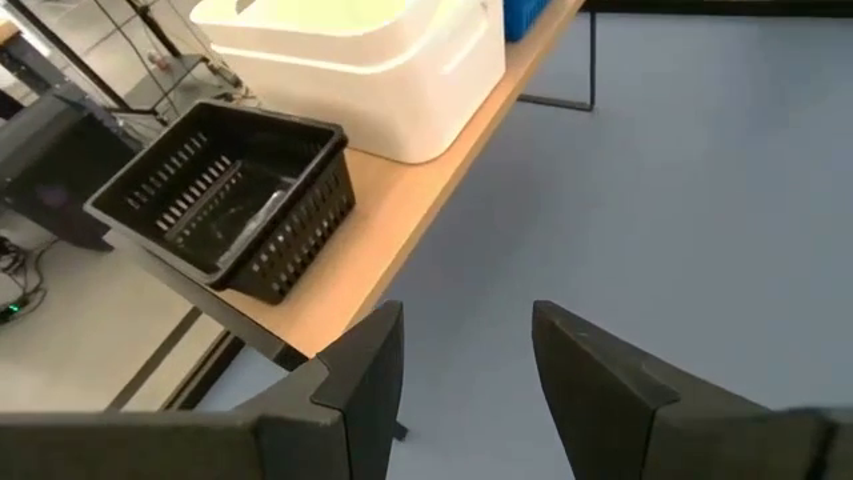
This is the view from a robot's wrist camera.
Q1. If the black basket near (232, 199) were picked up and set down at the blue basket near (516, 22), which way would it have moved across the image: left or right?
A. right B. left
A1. A.

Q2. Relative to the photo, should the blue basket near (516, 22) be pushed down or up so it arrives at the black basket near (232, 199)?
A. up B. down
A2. B.

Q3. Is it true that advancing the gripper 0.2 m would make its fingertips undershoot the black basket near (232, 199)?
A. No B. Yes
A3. B.

